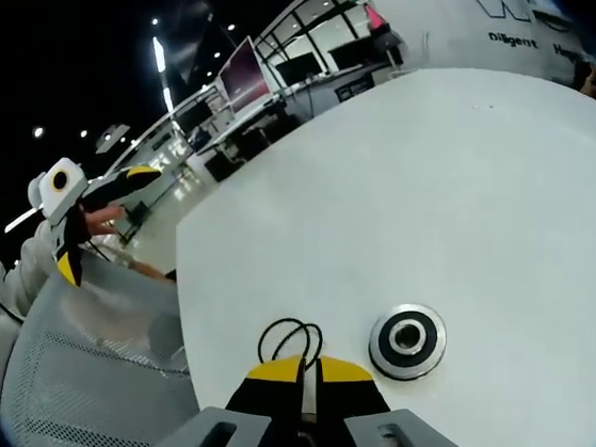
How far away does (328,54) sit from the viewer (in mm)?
3036

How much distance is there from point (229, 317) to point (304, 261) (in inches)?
3.49

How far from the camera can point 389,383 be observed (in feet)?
0.30

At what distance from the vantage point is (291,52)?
3496mm

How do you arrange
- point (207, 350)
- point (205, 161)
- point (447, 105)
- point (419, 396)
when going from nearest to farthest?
point (419, 396), point (207, 350), point (447, 105), point (205, 161)

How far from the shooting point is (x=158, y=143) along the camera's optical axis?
4102 millimetres

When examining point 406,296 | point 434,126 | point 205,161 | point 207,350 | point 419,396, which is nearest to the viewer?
point 419,396

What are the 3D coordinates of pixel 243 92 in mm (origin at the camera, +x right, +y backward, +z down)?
(-200, -706, -481)

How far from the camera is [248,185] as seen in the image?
43.9 cm

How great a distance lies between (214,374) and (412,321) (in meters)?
0.16

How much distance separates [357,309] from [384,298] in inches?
0.78

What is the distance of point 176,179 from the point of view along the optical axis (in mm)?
4463

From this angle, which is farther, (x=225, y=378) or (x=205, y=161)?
(x=205, y=161)

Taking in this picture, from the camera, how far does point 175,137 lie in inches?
165.92

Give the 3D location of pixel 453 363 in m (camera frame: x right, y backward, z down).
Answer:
(0.084, -0.082, 0.073)

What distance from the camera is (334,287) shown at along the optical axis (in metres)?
0.16

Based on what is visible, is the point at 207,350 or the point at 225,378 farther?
the point at 207,350

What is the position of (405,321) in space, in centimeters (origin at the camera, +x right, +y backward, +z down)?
(5.5, -9.9, 5.0)

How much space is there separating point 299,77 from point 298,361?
2.73 metres

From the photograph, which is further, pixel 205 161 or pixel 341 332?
pixel 205 161

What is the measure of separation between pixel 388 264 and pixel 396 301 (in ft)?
0.10

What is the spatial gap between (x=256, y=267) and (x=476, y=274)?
7.83 inches

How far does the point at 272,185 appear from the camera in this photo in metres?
0.38
